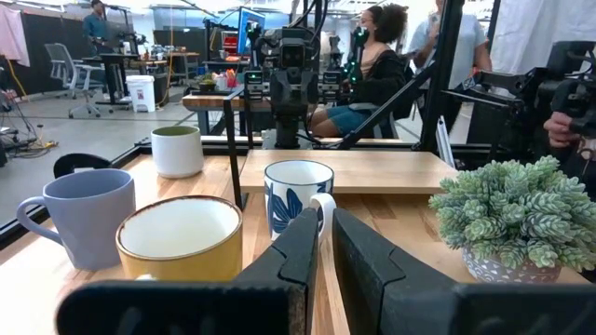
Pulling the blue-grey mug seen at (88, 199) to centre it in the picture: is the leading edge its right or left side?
Right.

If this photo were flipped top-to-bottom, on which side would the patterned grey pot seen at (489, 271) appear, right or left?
Right.

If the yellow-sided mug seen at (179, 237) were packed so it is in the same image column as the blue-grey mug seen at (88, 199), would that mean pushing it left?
Yes.

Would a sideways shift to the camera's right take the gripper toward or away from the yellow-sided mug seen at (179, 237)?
Away from.

